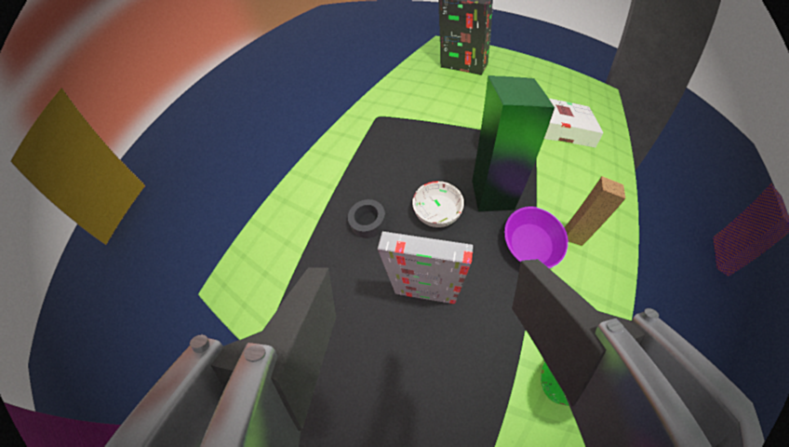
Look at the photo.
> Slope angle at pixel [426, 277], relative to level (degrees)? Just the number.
90
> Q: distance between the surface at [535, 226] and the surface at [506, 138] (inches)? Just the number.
5.8
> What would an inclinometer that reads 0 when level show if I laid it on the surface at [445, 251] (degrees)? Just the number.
0
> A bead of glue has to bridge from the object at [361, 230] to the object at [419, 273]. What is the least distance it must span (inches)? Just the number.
2.7
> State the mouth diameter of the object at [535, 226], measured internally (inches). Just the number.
3.2
